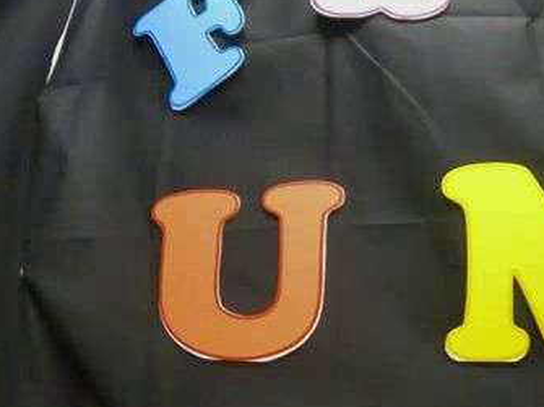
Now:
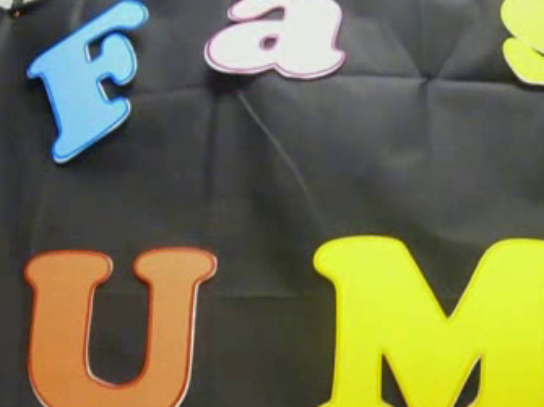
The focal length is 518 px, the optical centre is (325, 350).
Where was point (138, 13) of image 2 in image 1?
out of view
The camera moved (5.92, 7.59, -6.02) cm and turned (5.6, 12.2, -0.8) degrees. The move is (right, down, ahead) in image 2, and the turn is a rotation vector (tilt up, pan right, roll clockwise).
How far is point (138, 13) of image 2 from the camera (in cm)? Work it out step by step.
In image 1: out of view, so can't triangulate
Depth: about 72.9 cm
